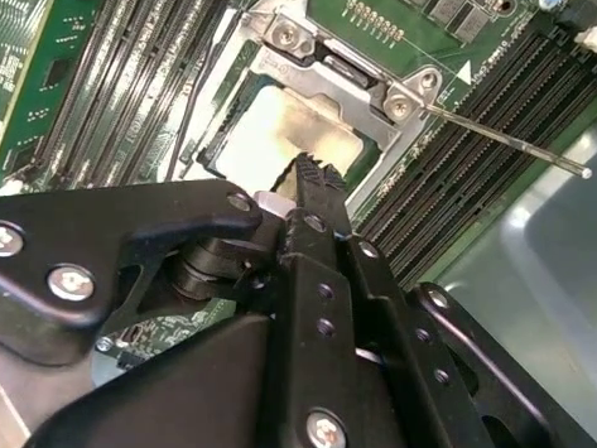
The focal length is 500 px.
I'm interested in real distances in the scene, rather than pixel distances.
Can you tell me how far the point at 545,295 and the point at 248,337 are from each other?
134 mm

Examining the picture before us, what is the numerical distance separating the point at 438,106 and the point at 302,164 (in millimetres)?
60

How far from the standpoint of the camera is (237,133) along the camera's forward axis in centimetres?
17.5

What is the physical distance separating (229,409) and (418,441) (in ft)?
0.095

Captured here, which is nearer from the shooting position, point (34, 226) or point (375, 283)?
point (34, 226)

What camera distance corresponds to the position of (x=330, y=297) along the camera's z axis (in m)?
0.092

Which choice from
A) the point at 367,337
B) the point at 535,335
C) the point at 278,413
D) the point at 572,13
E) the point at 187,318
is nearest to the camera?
the point at 278,413

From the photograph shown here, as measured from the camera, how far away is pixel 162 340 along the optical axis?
240mm

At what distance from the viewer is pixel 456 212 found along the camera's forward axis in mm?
205

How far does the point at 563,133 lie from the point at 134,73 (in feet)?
0.514

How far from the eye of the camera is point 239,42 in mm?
164

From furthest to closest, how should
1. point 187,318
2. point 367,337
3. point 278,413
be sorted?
point 187,318, point 367,337, point 278,413

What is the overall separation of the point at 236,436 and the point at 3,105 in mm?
161

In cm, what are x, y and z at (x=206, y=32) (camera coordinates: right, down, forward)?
(-3.0, -6.3, 16.1)

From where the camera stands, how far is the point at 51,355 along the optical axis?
0.214ft

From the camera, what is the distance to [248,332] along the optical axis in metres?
0.083

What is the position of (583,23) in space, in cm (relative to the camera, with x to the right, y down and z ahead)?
(8.5, -6.0, 15.1)

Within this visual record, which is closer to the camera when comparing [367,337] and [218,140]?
[367,337]

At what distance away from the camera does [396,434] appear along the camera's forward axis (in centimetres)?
7.8

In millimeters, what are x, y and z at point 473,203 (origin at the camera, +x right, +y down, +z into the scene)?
(70, -8, 203)

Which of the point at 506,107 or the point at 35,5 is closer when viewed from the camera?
the point at 35,5

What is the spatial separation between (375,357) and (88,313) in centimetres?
5.2

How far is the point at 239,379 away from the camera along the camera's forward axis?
73 mm
